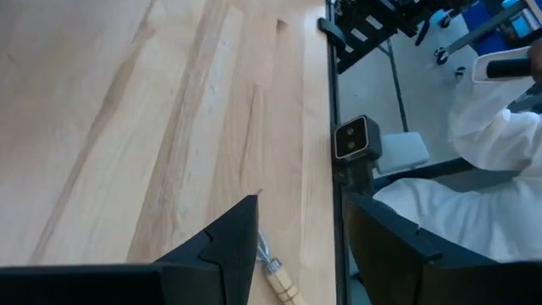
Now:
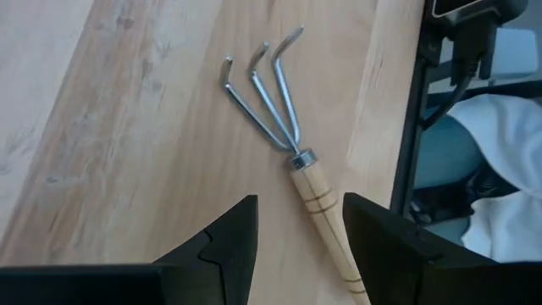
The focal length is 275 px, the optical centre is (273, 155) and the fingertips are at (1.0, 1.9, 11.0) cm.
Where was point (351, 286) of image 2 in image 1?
out of view
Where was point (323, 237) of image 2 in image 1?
out of view
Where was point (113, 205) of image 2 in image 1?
out of view
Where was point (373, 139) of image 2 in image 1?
[316, 242]
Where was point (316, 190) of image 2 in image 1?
[284, 285]
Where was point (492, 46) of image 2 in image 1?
[371, 173]
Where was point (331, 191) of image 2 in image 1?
[294, 283]
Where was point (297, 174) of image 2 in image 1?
[271, 276]
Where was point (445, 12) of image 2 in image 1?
[343, 155]
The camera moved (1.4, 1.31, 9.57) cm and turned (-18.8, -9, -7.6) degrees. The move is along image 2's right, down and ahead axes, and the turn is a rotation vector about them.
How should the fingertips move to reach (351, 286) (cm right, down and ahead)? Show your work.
Match in image 1: out of view, so can't triangulate
Depth ≈ 15.0 cm
Right of the camera = (x − centre x) × depth ÷ focal length = (351 − 273) × 15.0 ÷ 275 = 4.3 cm
Down from the camera = (y − centre y) × depth ÷ focal length = (286 − 155) × 15.0 ÷ 275 = 7.1 cm
Offset = (right, down, depth) − fingertips = (4.3, 7.1, 15.0) − (1.0, 1.9, 11.0) = (3.3, 5.2, 4.0) cm
Between the fingers? no
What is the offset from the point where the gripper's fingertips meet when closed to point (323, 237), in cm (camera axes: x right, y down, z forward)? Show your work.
Match in image 1: out of view, so can't triangulate
Depth ≈ 14.6 cm
Right of the camera = (x − centre x) × depth ÷ focal length = (323 − 273) × 14.6 ÷ 275 = 2.7 cm
Down from the camera = (y − centre y) × depth ÷ focal length = (237 − 155) × 14.6 ÷ 275 = 4.4 cm
Offset = (right, down, depth) − fingertips = (2.7, 4.4, 14.6) − (1.0, 1.9, 11.0) = (1.7, 2.5, 3.6) cm
Between the fingers? no
